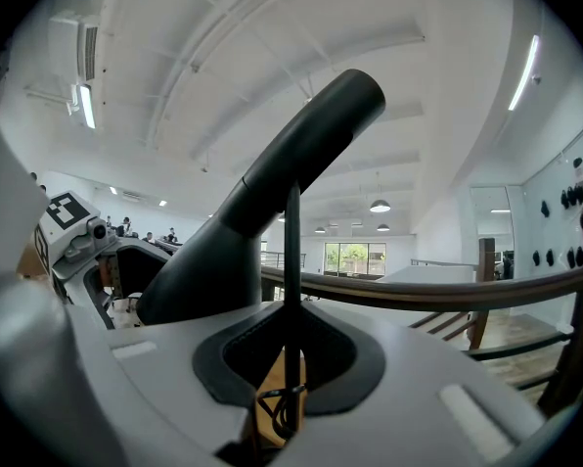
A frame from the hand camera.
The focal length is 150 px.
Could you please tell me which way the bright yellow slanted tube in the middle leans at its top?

The slanted tube is actually black or very dark, not yellow, and its top leans to the right.

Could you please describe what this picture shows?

A wide-angle view from a gripper shows a thick, dark, slanted tube-like object and a thin upright rod in front of a large white room with a curved railing, ceiling lights and a window in the background.

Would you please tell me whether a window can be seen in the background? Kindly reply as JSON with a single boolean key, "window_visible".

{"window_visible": true}

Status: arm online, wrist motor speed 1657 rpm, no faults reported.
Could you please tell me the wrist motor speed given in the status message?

1657 rpm

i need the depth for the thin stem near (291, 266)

0.12 m.

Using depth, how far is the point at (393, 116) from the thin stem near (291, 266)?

I'd say 3.79 m.

